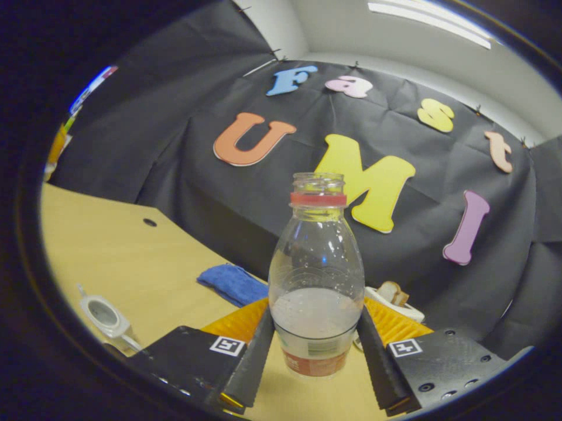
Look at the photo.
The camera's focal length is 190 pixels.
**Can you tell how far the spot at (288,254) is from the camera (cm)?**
10.5

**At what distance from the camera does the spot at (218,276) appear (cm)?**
39.7

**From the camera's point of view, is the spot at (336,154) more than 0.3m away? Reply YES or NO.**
YES.

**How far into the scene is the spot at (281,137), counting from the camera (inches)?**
29.5

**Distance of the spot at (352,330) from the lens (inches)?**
3.7

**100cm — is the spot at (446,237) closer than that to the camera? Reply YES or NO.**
YES.

